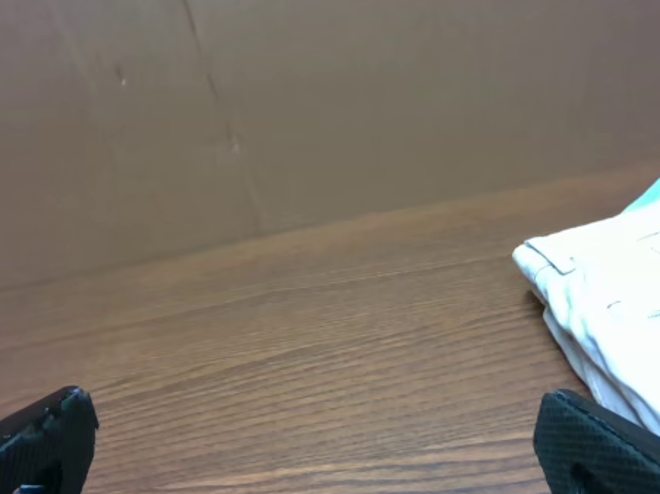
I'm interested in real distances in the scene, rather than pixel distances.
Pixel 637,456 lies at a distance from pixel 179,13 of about 56.3 centimetres.
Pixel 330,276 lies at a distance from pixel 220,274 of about 14.6 centimetres.
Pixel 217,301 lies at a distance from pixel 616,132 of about 51.9 centimetres.
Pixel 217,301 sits 51.5 centimetres from the camera.
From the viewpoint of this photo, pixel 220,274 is 57.1 centimetres away.
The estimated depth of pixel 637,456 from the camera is 6.9 centimetres.
